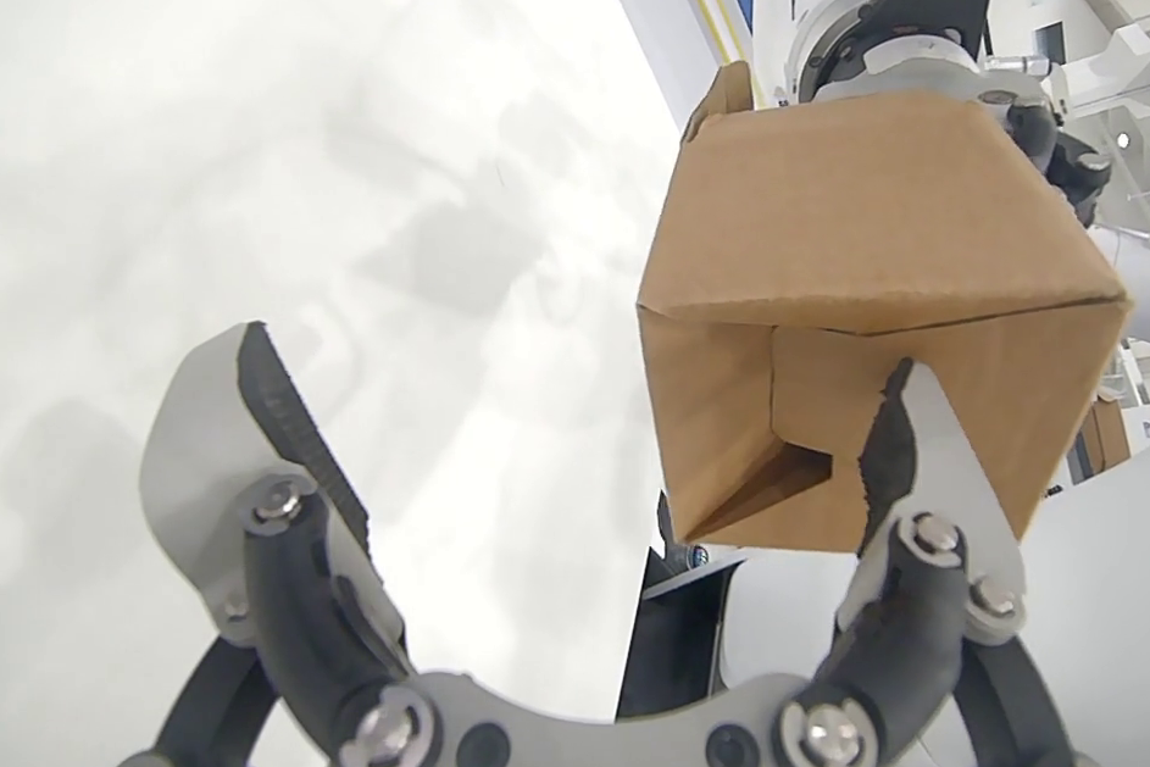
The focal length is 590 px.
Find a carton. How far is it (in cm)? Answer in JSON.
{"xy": [848, 320], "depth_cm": 10.1}
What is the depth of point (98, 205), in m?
0.20
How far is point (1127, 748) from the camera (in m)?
0.34
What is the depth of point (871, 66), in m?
0.21
